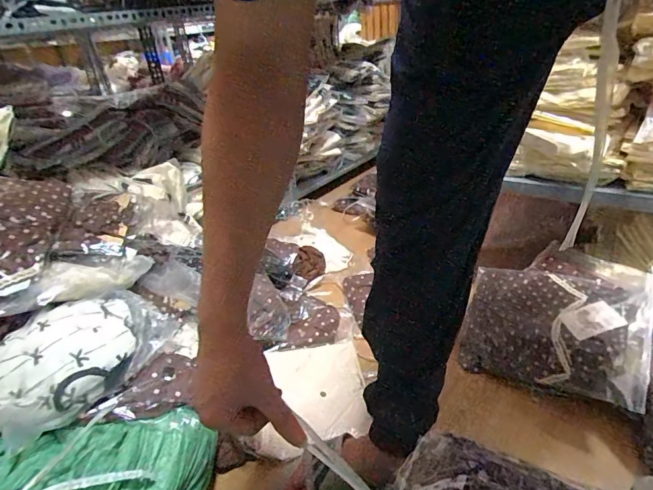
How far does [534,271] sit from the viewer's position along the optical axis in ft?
2.927

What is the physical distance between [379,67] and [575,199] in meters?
1.312

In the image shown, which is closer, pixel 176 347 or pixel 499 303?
pixel 176 347

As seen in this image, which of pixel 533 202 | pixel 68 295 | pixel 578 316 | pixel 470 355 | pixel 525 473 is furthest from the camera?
pixel 533 202

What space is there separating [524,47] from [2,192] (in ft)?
2.753

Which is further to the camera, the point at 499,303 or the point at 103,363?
the point at 499,303

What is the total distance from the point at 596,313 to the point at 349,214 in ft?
3.186

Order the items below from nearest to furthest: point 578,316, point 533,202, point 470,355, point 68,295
point 68,295 → point 578,316 → point 470,355 → point 533,202

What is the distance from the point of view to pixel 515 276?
35.12 inches

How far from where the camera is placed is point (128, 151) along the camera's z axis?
1.374 metres

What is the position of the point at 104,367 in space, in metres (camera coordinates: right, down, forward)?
(-0.306, 0.169, 0.584)

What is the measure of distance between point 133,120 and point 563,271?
1.354 m

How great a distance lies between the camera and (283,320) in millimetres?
926

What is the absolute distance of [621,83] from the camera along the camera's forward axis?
720 millimetres

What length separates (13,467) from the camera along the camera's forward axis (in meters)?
0.511

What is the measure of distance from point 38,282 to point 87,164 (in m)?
0.760

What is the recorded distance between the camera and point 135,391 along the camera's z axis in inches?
23.78

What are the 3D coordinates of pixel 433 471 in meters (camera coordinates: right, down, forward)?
(0.112, 0.236, 0.429)

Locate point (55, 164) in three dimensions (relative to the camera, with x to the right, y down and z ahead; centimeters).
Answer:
(-75.7, -22.5, 119.2)

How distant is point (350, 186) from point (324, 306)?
892 mm

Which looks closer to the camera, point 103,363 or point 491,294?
point 103,363

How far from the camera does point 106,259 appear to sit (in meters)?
0.700

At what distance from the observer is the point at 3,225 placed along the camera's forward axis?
663 millimetres
